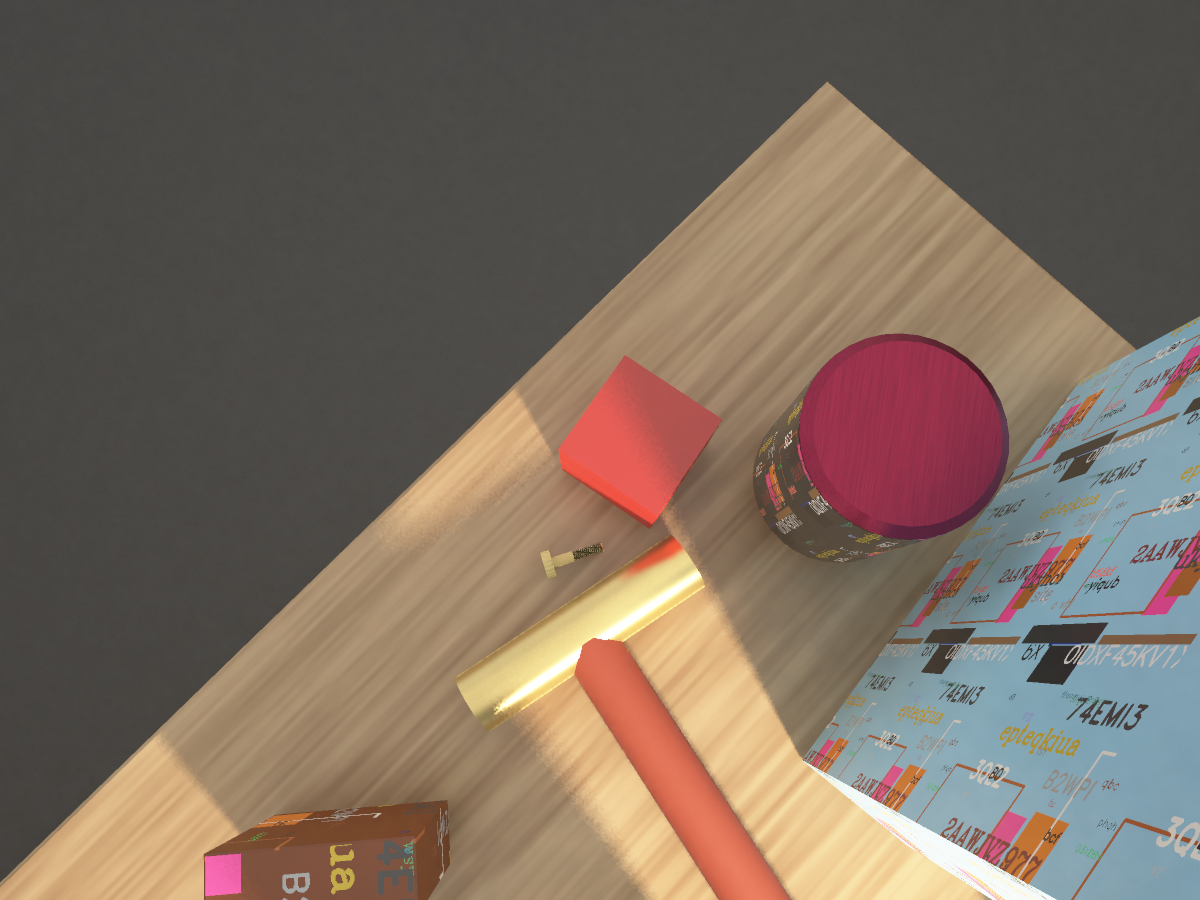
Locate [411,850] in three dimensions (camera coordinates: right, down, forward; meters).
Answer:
(-0.065, 0.138, 0.347)

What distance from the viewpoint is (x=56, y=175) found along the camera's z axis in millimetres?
1472

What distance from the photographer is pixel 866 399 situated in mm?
351

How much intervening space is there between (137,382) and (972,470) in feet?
4.355

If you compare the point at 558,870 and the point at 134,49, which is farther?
the point at 134,49

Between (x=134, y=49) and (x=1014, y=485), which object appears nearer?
(x=1014, y=485)

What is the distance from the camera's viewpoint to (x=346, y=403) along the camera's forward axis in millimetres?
1412

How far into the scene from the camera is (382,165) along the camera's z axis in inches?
58.30

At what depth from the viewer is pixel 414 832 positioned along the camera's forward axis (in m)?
0.355

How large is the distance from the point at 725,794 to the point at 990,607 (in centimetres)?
14.6

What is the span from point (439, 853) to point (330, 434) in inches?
42.13

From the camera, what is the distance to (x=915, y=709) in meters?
0.348

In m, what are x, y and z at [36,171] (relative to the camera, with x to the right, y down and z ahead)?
(-0.828, -0.409, 1.473)

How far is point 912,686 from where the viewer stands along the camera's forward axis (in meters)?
0.369

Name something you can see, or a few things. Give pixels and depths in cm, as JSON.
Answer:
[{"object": "can", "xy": [882, 450], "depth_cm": 34.7}, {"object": "cube", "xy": [637, 441], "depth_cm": 41.0}]

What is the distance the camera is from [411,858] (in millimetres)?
346

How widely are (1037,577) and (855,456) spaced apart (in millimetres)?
71

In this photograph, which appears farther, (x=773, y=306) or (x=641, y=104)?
(x=641, y=104)
